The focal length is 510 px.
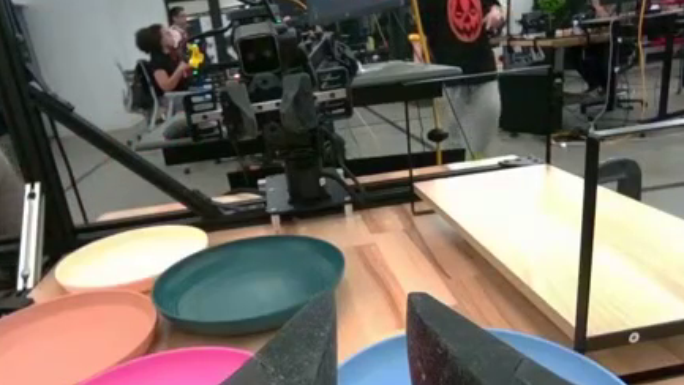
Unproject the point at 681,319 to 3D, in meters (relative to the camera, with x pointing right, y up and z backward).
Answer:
(0.226, -0.085, -0.338)

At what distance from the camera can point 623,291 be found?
37.8cm

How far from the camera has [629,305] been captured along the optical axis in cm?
35.9

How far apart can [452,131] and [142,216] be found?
1.07m

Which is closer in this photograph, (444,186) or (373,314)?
(373,314)

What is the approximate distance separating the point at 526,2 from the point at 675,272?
14.291 ft

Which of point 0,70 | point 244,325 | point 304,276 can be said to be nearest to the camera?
point 244,325

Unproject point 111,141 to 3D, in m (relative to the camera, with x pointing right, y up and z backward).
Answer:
(-0.313, 0.069, -0.689)

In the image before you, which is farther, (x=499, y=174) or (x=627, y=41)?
(x=627, y=41)

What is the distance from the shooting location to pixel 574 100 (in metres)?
4.31

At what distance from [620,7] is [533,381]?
13.998 ft

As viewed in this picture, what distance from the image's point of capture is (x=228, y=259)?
22.44 inches

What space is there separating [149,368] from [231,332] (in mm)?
74

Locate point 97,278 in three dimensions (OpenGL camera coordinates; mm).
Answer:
(-297, -105, -606)

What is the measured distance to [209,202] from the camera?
28.77 inches

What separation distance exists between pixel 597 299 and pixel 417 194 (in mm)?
326

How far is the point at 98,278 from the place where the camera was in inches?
23.87

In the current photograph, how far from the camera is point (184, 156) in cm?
122.4

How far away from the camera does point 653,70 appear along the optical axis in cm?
395.9

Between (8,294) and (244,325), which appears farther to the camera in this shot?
(8,294)

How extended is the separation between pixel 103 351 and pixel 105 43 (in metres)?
3.64

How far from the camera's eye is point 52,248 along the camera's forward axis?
695 mm

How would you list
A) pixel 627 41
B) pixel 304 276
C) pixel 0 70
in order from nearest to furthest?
pixel 304 276 < pixel 0 70 < pixel 627 41
